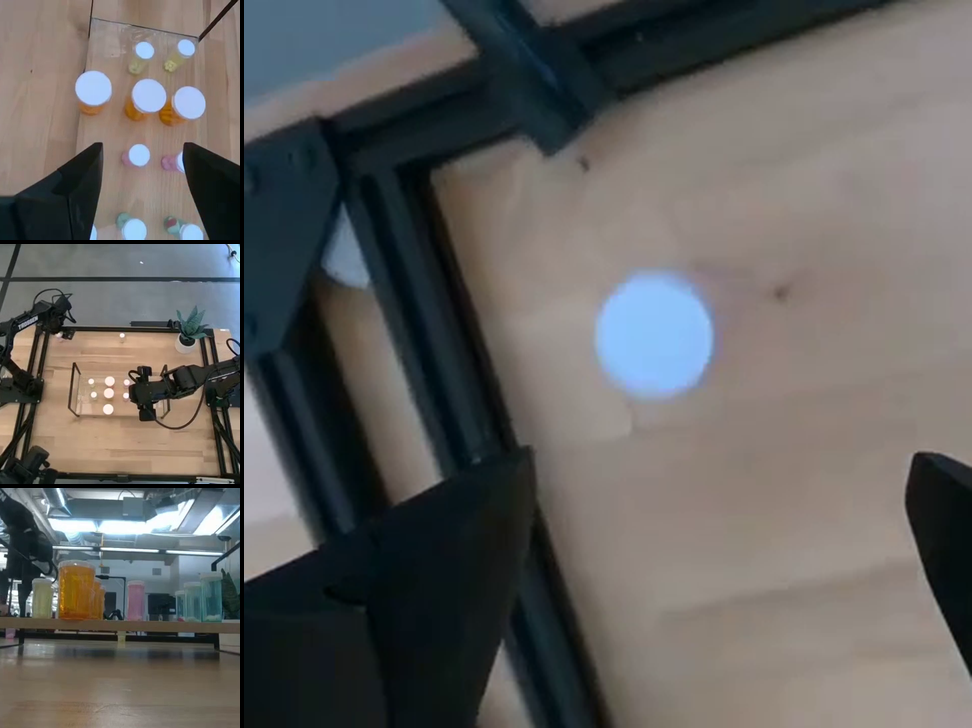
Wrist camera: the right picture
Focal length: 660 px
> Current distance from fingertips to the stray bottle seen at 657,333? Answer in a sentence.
It measures 1.7 inches.
